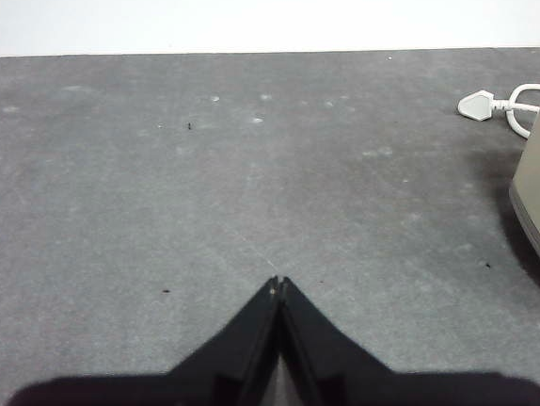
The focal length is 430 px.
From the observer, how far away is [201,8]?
2.118ft

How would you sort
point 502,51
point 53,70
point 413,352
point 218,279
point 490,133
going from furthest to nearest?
point 502,51, point 53,70, point 490,133, point 218,279, point 413,352

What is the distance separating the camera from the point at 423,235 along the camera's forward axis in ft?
1.05

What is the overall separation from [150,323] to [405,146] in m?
0.31

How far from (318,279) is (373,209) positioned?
9.4cm

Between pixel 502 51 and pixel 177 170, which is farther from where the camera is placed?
pixel 502 51

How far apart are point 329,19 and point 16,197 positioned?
0.53 metres

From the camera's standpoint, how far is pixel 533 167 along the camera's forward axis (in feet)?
0.97

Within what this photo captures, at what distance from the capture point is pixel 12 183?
37.2cm

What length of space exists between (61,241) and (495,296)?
0.30m

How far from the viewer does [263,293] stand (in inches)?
4.62

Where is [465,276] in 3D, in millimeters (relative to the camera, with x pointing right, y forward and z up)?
(131, 284, -49)

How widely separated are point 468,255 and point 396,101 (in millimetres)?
286

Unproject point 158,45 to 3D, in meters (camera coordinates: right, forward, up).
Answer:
(-0.172, 0.668, 0.243)

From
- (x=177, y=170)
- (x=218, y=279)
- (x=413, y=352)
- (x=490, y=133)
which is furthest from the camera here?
(x=490, y=133)

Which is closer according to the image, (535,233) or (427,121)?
(535,233)

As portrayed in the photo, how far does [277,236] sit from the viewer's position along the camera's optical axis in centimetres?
31.6

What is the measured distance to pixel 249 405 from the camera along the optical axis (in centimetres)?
8.1

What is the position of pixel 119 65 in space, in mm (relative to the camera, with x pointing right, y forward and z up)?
(-219, 633, 201)

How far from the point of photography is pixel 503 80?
0.59 metres

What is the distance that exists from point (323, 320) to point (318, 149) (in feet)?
1.12

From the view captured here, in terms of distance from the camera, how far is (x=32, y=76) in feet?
1.94

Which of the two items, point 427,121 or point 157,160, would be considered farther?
point 427,121
